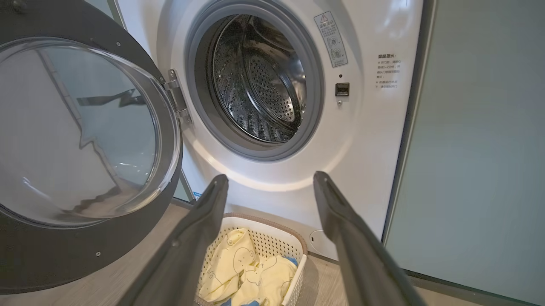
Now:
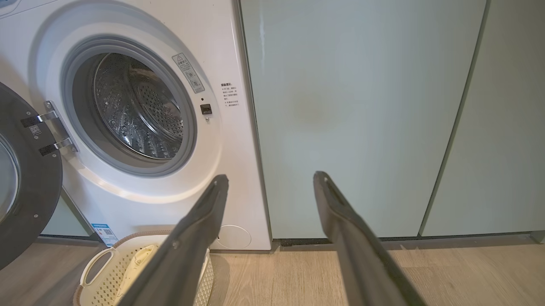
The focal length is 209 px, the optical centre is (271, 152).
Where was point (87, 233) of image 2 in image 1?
[188, 198]
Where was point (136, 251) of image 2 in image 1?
[229, 230]
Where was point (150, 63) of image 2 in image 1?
[284, 26]
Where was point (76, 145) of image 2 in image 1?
[191, 116]
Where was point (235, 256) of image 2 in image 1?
[325, 264]
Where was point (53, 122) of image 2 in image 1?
[174, 91]
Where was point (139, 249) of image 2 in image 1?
[231, 228]
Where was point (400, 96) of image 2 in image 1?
out of view
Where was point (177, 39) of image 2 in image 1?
out of view
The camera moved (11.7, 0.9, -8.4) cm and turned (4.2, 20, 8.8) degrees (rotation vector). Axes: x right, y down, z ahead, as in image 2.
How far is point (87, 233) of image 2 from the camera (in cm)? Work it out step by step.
Same point in image 1: (188, 198)
Lens distortion: too large to triangulate
Depth by eye ≈ 69.2 cm
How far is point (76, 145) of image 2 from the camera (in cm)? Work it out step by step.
Same point in image 1: (191, 116)
Lens distortion: too large to triangulate
Depth by eye ≈ 52.7 cm
